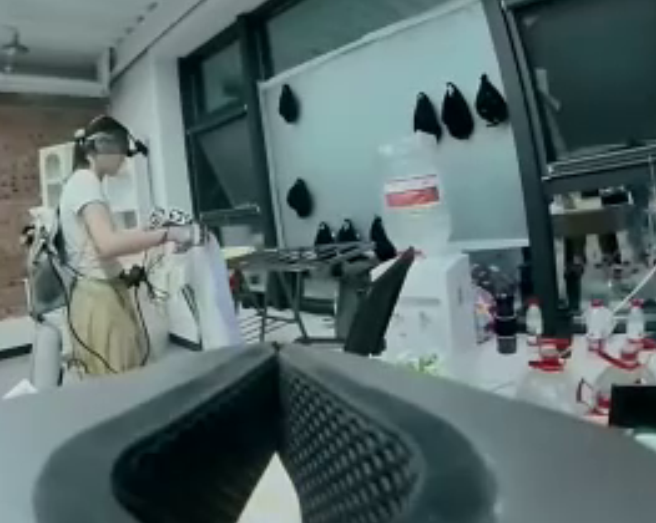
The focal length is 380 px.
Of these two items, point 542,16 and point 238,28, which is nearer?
point 542,16

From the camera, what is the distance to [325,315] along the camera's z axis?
2.514 m

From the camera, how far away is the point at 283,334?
232.2 cm

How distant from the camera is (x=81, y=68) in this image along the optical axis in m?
3.184

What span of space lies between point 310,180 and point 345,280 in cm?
76.3

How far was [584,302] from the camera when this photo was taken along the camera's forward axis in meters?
1.802

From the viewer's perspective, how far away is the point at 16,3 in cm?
184.3

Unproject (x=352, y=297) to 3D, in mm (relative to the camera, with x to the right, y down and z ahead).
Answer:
(132, 193, 2041)

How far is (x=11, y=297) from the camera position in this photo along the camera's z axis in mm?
2978

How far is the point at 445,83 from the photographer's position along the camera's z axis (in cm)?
174.4

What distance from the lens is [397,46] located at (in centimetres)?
184.2

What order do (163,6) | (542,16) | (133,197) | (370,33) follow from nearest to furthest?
(542,16), (370,33), (163,6), (133,197)

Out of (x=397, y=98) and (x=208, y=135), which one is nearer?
(x=397, y=98)

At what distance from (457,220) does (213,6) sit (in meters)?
2.194

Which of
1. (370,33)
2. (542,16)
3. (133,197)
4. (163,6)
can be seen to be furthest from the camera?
(133,197)

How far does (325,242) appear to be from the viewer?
2.448 metres

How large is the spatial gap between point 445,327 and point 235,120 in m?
2.272

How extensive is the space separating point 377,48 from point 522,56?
0.833 meters

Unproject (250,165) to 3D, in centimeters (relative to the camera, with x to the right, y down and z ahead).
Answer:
(-60.6, -74.2, 283.7)

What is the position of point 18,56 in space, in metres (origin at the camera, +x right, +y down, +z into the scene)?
(-3.083, -1.892, 2.618)

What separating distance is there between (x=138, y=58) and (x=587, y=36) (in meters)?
3.525

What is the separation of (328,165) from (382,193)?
3.150 ft
